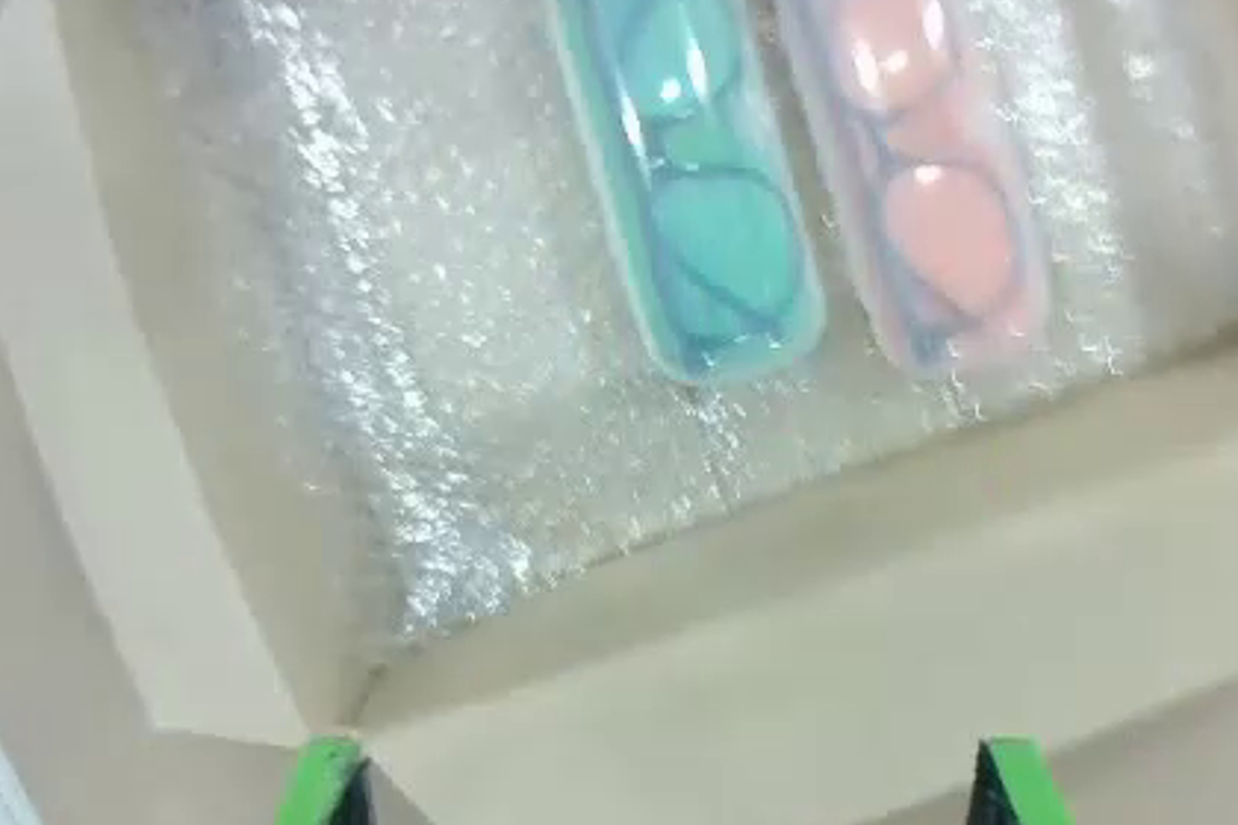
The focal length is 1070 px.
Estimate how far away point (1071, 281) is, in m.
0.364
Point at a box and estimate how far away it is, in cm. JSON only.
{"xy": [717, 702], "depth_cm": 30.9}
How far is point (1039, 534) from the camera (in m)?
0.295
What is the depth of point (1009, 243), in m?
0.346
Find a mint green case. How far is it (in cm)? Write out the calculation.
Pixel: (658, 48)
Opposite edges: (596, 167), (770, 120)
Size in the image = sqrt((770 - 596)^2 + (167 - 120)^2) = 180 px
Physical size ≈ 5.7 cm
Distance = focal length * physical size / size in the image = 1070 * 5.7 / 180 = 33.9 cm
